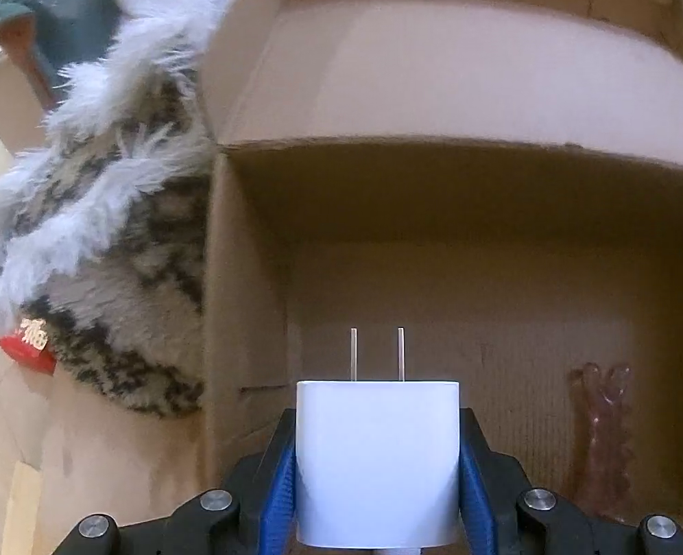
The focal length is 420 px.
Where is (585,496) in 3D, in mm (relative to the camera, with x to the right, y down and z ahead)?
(135, 121, 184)

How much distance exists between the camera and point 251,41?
0.17m

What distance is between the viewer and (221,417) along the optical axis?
0.12m

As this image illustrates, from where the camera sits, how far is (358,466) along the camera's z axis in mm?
90

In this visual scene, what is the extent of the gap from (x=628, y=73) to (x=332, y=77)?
156 millimetres

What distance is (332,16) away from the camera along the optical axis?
202 mm

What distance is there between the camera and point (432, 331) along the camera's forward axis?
22.0 centimetres

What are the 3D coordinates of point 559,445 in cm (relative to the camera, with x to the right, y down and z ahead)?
(12.0, 9.2, 19.8)

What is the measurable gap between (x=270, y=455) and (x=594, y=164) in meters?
0.14

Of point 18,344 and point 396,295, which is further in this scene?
point 18,344

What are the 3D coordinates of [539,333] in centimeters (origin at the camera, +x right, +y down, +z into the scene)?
(10.9, 3.0, 21.4)

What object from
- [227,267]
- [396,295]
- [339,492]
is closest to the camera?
[339,492]

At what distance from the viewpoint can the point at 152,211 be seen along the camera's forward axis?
19.4 cm

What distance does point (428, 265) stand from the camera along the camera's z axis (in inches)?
8.94

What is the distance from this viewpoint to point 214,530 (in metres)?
0.07

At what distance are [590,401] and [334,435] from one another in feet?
0.59

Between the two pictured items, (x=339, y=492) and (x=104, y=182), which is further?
(x=104, y=182)

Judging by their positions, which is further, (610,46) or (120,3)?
(120,3)

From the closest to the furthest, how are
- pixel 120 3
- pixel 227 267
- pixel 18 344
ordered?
1. pixel 227 267
2. pixel 120 3
3. pixel 18 344

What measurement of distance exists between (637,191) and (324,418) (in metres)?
0.16

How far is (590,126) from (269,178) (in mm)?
126

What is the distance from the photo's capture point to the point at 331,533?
8.6cm

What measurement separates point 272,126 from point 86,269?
13.7 cm
